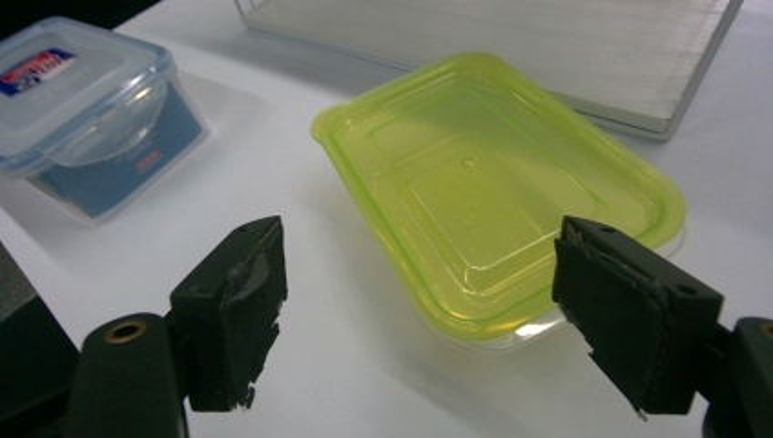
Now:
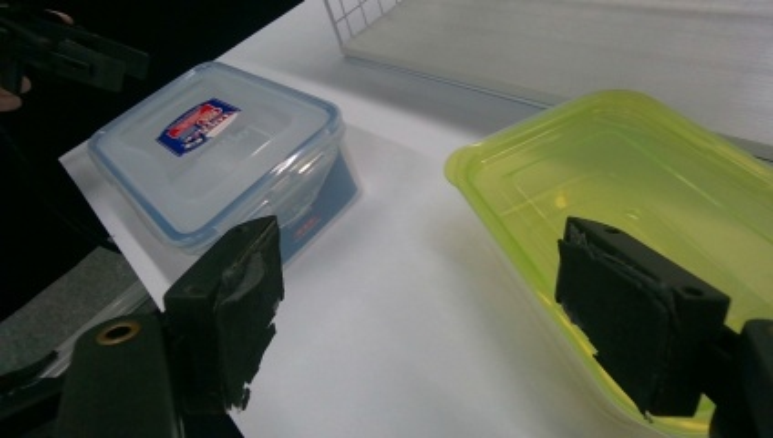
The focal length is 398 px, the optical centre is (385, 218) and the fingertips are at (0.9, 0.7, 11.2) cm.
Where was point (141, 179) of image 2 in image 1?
out of view
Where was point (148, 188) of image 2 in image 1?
out of view
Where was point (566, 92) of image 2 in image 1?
[432, 56]
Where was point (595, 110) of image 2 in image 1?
[452, 71]
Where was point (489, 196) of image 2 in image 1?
[351, 153]
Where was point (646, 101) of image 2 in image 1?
[495, 62]
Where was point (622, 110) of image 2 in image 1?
[475, 71]
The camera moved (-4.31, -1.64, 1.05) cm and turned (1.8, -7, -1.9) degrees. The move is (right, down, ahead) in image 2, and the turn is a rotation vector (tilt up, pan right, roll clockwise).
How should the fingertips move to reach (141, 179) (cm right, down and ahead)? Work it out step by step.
Match in image 1: out of view, so can't triangulate
Depth ~ 24.4 cm
Right of the camera = (x - centre x) * depth / focal length = (141 - 385) * 24.4 / 398 = -15.0 cm
Down from the camera = (y - centre y) * depth / focal length = (179 - 218) * 24.4 / 398 = -2.4 cm
From the fingertips = (right, down, depth) - fingertips = (-15.0, -2.4, 24.4) - (0.9, 0.7, 11.2) = (-15.9, -3.1, 13.2) cm
Would closing now pinch that exact spot? no
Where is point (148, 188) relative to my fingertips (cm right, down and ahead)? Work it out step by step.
Match in image 1: out of view, so can't triangulate
Depth ~ 23.6 cm
Right of the camera = (x - centre x) * depth / focal length = (148 - 385) * 23.6 / 398 = -14.1 cm
Down from the camera = (y - centre y) * depth / focal length = (188 - 218) * 23.6 / 398 = -1.8 cm
From the fingertips = (right, down, depth) - fingertips = (-14.1, -1.8, 23.6) - (0.9, 0.7, 11.2) = (-15.0, -2.5, 12.4) cm
Would closing now pinch that exact spot? no
